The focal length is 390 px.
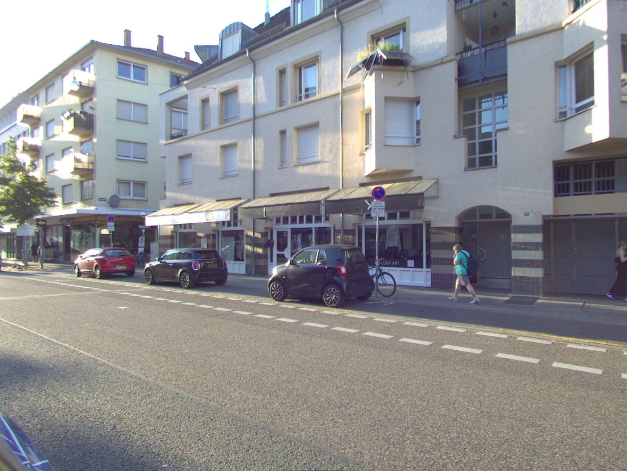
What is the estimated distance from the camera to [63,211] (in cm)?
3376

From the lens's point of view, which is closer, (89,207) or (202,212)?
(202,212)

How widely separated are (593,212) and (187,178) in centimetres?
1932

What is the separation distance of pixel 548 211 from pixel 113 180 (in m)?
29.7

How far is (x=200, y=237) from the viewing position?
839 inches

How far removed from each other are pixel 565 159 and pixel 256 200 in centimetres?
1236

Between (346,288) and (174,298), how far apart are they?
5.22m

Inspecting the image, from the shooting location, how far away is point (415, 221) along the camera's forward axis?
13.7 meters

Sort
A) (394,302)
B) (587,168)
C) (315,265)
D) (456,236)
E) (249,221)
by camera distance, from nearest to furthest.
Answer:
(315,265) < (394,302) < (456,236) < (587,168) < (249,221)

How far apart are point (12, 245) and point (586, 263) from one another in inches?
2003

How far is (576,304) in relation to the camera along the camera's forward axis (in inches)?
384

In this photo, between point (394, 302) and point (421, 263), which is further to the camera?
point (421, 263)

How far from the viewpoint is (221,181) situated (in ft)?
66.5

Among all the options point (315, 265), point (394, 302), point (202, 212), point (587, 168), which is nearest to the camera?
point (315, 265)

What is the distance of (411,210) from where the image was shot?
1268 cm

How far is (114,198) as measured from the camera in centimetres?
3016

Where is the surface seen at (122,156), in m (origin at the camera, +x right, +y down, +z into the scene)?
(-15.01, -6.00, 30.97)

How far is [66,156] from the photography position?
1324 inches

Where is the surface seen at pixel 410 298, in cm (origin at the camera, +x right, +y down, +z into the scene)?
(280, 177, 1122)

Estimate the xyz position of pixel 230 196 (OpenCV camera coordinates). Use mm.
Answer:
(-4148, -1895, 19676)

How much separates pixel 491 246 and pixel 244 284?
30.4ft

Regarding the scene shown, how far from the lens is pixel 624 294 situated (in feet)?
33.4

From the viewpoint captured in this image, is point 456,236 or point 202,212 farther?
point 202,212
